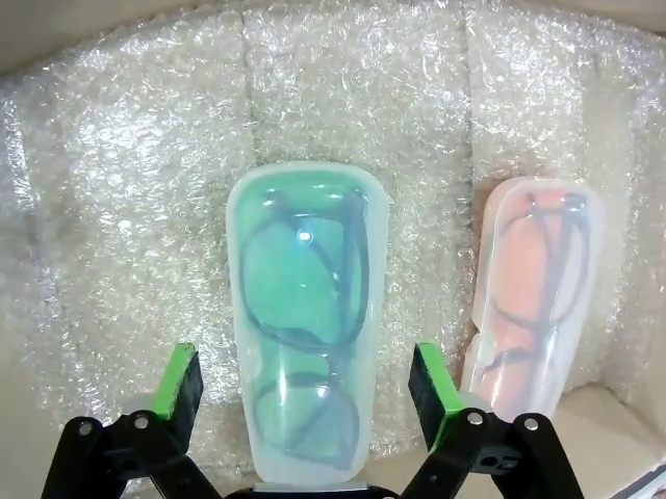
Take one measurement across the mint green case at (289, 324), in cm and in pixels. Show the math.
Actual span ≈ 6.6 cm
Edges: (233, 324), (379, 324)
Span in the image = 379 − 233 = 146 px
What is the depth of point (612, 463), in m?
0.156
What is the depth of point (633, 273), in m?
0.179
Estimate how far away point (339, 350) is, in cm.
15.1
